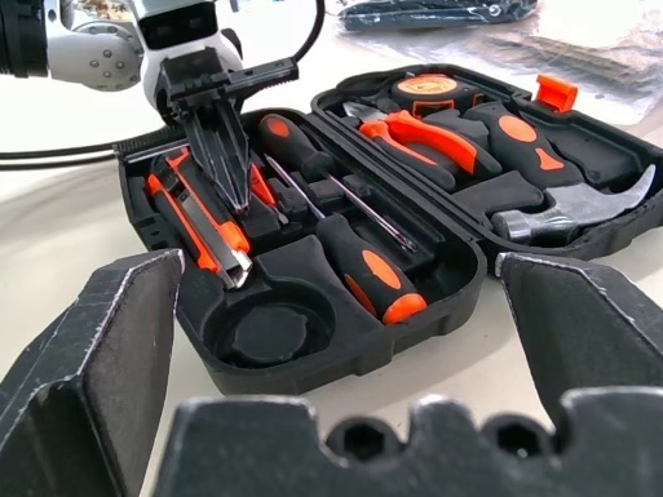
I need to know: is pixel 620,204 over 20 cm from the camera?
=> yes
I need to know: is pixel 623,133 over 69 cm from the camera?
=> no
I need to know: is pixel 432,376 over 10 cm from the camera?
=> yes
I need to know: is pixel 507,160 over 20 cm from the camera?
=> yes
I need to know: is pixel 38,56 over 40 cm from the camera?
=> no
I need to know: is pixel 264,314 over 10 cm from the camera?
=> yes
Depth reading at pixel 326,142? Use a full sentence.
=> Measured from the camera, pixel 326,142 is 35.5 cm away.
How far apart, point to point, are pixel 620,204 and pixel 507,160? Use a full sentence.
=> The distance of pixel 620,204 from pixel 507,160 is about 7.1 cm.
